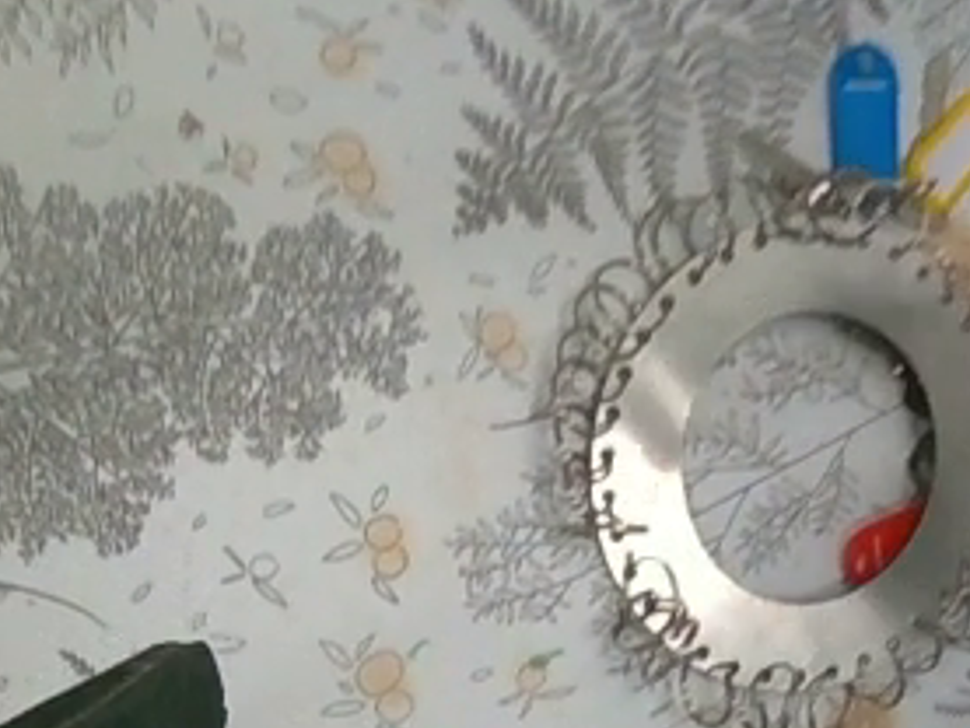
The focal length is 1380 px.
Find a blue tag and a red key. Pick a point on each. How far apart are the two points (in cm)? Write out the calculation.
Blue tag: pixel (859, 82), depth ≈ 40.6 cm
Red key: pixel (877, 544), depth ≈ 42.4 cm
Offset in the image plane ≈ 13.7 cm
Depth offset = 42.4 − 40.6 = 1.8 cm
Straight-line distance = √(offset in the image plane² + depth offset²) = √(13.7² + 1.8²) = 13.8 cm
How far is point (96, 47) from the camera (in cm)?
31.4
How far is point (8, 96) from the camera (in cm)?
30.7
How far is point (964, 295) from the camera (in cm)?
42.9
